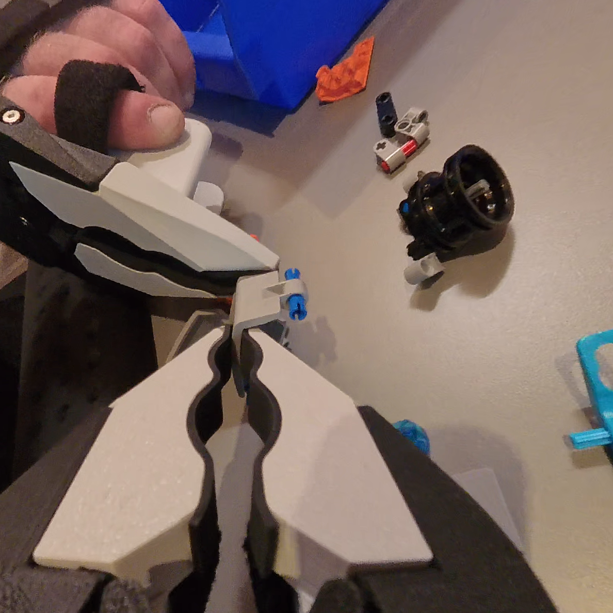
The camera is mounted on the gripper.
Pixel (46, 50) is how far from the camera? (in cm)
Around 16cm.
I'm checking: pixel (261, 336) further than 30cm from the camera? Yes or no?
No
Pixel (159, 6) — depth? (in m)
The depth is 0.20m.
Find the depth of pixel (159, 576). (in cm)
The depth is 6cm.
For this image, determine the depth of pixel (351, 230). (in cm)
Depth: 21cm.
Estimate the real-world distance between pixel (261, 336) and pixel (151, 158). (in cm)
About 9cm, straight-line.
